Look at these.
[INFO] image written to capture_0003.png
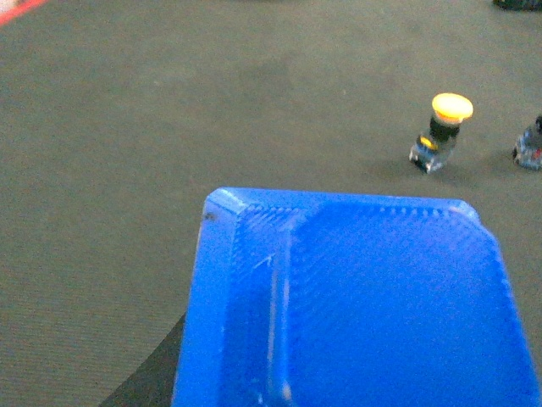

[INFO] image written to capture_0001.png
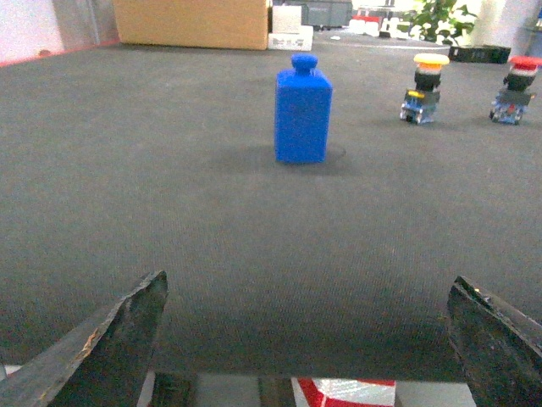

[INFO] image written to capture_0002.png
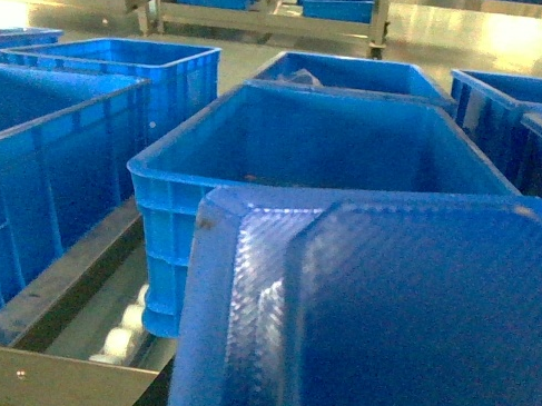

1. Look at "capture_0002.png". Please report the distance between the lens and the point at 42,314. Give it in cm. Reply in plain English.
I'd estimate 42.3 cm.
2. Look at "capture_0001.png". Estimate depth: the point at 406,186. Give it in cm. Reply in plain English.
Maybe 29.2 cm.
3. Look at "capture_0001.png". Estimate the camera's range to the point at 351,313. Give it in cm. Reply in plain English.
Approximately 18.8 cm.
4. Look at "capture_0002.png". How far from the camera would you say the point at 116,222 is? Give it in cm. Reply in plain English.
I'd say 55.8 cm.
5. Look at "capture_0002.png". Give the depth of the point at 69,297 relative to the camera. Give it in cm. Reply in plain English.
Looks like 46.1 cm.
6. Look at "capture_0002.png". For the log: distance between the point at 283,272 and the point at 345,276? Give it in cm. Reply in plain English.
Estimated: 1.1 cm.
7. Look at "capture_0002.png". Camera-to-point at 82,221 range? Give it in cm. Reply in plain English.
The camera is 55.5 cm from the point at 82,221.
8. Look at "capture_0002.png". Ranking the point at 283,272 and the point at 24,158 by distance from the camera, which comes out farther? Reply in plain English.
It's the point at 24,158.
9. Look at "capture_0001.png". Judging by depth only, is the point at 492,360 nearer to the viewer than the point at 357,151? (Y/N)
Y
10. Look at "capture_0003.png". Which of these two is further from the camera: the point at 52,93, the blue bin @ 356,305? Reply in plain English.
The point at 52,93, I'd say.
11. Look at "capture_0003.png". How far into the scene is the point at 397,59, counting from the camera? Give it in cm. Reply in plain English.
About 62.7 cm.
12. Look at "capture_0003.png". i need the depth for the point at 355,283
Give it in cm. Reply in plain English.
Close to 6.7 cm.
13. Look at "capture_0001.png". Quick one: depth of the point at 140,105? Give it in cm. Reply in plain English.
48.6 cm from the camera.
